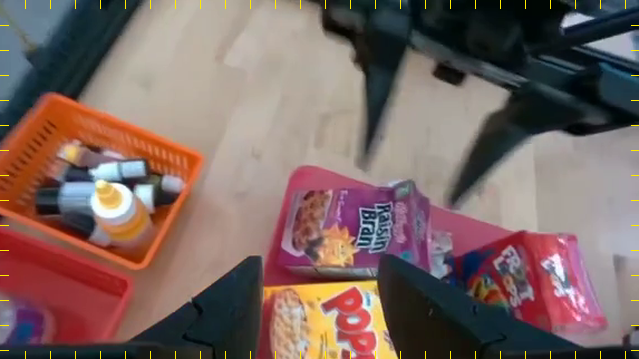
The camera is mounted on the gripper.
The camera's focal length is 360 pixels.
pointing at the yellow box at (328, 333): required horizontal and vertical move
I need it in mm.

Right: 21 mm / down: 126 mm.

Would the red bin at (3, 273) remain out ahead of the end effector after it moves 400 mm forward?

No.

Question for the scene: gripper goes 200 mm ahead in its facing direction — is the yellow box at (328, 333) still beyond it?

No.

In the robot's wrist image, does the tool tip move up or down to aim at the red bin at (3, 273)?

Down.

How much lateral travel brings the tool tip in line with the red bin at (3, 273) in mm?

Left: 250 mm.

